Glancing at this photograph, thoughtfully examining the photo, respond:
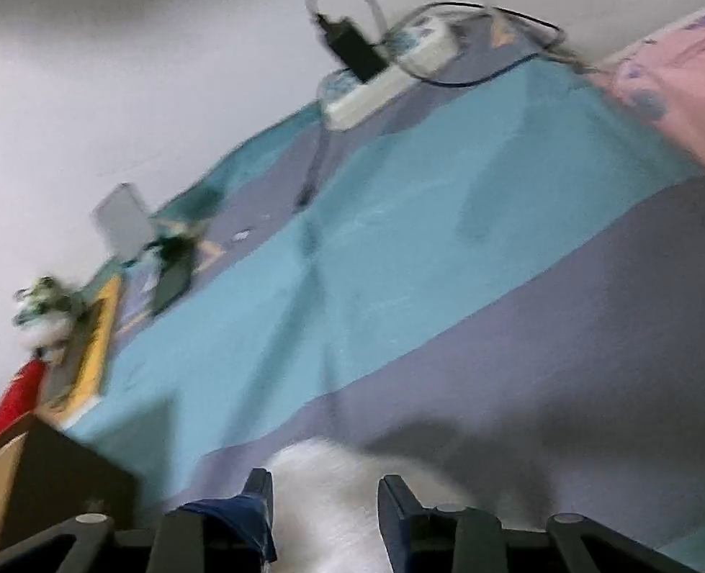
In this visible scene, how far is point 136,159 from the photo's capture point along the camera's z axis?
645 mm

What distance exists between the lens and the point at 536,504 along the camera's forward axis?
0.681 feet

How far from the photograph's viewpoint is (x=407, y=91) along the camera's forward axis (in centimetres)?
52.8

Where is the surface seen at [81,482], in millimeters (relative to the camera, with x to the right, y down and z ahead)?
(-206, 144, 349)

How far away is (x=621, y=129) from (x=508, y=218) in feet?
0.341

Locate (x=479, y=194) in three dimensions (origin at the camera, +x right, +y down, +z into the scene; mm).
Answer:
(87, -65, 363)

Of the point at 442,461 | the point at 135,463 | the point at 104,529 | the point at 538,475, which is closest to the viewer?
the point at 104,529

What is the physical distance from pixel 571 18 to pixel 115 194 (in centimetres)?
60.7

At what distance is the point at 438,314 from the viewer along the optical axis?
0.317 metres

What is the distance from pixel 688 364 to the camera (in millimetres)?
203

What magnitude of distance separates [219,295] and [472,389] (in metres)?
0.311

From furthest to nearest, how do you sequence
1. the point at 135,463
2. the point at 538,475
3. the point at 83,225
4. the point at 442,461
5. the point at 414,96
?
the point at 83,225 → the point at 414,96 → the point at 135,463 → the point at 442,461 → the point at 538,475

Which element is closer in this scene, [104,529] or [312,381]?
[104,529]

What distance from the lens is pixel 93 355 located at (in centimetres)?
60.7

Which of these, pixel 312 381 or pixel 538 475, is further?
pixel 312 381

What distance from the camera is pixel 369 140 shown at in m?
0.508

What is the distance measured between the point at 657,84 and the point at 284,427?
437 mm

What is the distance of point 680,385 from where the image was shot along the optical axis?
0.656 ft

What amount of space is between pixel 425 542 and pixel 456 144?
1.221 feet

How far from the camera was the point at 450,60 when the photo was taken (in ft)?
1.695

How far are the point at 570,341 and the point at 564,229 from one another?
0.079 metres

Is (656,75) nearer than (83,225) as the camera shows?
Yes

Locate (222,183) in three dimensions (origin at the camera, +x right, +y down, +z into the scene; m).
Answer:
(-0.167, -0.137, 0.680)
